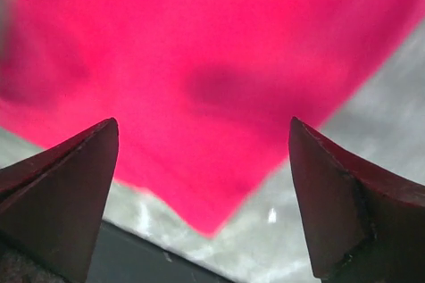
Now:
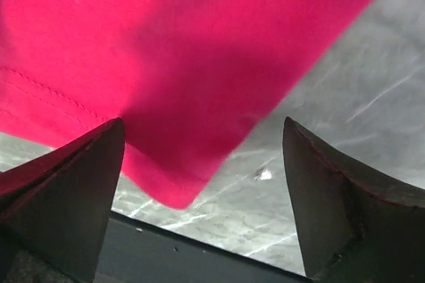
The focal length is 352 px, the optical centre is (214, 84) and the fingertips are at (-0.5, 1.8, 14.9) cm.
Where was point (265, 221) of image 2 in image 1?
[269, 258]
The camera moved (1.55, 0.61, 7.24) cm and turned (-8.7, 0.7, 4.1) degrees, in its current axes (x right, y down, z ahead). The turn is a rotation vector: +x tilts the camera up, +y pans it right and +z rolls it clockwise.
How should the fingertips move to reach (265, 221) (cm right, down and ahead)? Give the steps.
Same point in image 1: (269, 258)
Lens distortion: small
Corrected for the turn = (269, 258) rotated by (8.7, -0.7, -4.1) degrees = (271, 192)
Parallax in y = 192 − 221 = -29 px
Pixels from centre = 192 − 84 = 108 px
Depth = (focal length × move down − pixels from centre × move ahead) / parallax = (352 × 0.61 − 108 × 7.24) / (-29) = (214.72 − 781.92) / (-29) = -567.2 / (-29) = 19.6 cm
Right of the camera = (x − centre x) × depth / focal length = (265 − 214) × 19.6 / 352 = 2.8 cm
Down from the camera = (y − centre y) × depth / focal length = (221 − 84) × 19.6 / 352 = 7.6 cm
From the fingertips = (right, down, depth) − fingertips = (2.8, 7.6, 19.6) − (-0.5, 1.8, 14.9) = (3.3, 5.8, 4.7) cm
Between the fingers? no
